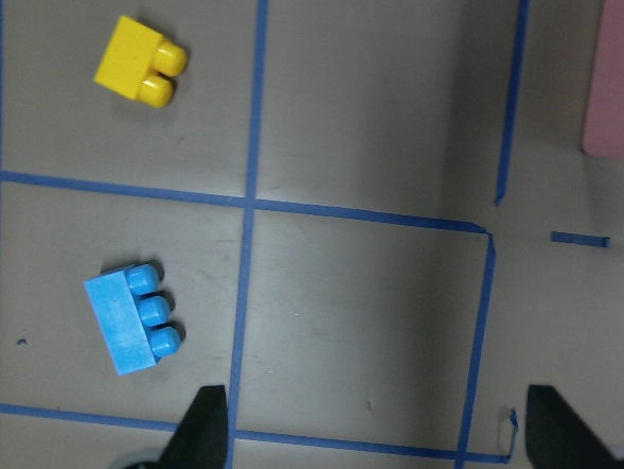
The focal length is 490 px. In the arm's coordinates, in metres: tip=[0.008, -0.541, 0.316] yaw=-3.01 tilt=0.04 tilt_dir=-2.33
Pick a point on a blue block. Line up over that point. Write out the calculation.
Blue block: pixel (130, 317)
Where the gripper would land: (346, 247)
Gap right in the image ~ -0.202 m
Gap up in the image ~ -0.056 m
Image right, in the arm's axes = (cos(yaw), sin(yaw)) = (cos(-3.01), sin(-3.01)) = (-0.991, -0.131)
Image up, in the arm's axes = (-sin(yaw), cos(yaw)) = (0.131, -0.991)
Move = gap right * image right + gap up * image up = -0.202 * (-0.991, -0.131) + (-0.056) * (0.131, -0.991) = (0.193, 0.082) m
Target = tip + move = (0.008, -0.541) + (0.193, 0.082) = (0.201, -0.459) m
Distance to move = sqrt(0.193**2 + 0.082**2) = 0.210 m
Lined up already (within 0.02 m)? 0.210 >= 0.02, so no
